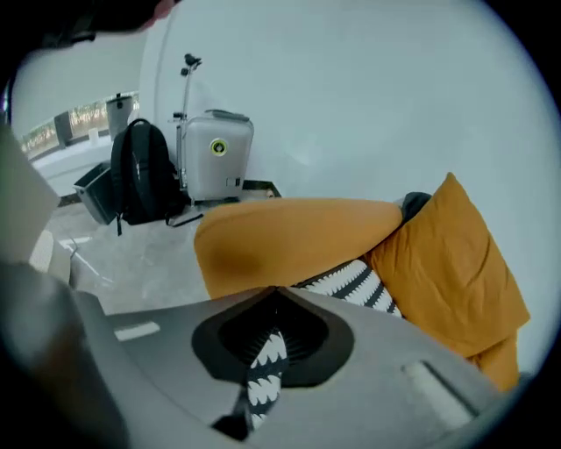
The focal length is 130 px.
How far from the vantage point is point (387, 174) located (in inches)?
15.68

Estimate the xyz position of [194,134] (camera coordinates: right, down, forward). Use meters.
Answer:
(-0.354, -0.358, 0.433)

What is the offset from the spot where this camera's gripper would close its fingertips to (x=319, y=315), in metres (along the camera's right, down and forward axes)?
(0.029, -0.001, -0.044)

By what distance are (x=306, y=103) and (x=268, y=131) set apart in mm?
301

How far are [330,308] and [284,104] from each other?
971 millimetres

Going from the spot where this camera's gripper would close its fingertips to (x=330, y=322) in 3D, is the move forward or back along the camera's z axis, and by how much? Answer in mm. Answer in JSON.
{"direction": "back", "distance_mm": 51}

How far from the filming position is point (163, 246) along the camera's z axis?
21.95 inches

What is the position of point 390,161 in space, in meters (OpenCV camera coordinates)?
(0.403, -0.218, 0.378)

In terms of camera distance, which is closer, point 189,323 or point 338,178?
point 189,323

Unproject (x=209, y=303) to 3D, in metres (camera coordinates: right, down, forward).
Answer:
(-0.044, 0.051, 0.068)

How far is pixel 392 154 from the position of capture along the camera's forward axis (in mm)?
366

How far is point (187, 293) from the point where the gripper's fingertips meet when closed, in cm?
59.1

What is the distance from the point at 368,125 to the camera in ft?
1.35

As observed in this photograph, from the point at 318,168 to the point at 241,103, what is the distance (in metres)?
0.58

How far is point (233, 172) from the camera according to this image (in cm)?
61.8

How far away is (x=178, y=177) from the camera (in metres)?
0.65

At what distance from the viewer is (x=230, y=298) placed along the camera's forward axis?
0.08 meters

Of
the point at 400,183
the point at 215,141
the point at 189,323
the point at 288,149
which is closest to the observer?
the point at 189,323

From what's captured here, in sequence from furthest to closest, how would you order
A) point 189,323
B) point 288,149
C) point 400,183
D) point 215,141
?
1. point 288,149
2. point 215,141
3. point 400,183
4. point 189,323

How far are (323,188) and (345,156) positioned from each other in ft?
0.64

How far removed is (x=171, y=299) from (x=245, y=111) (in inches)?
40.37

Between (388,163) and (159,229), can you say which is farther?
(159,229)

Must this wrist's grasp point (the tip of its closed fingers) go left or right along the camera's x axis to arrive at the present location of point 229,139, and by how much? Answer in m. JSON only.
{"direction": "left", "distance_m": 0.211}

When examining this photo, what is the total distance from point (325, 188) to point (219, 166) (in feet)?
1.77

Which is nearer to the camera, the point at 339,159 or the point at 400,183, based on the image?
the point at 400,183

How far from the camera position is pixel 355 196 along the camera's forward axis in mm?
529

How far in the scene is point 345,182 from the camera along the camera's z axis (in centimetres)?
55.9
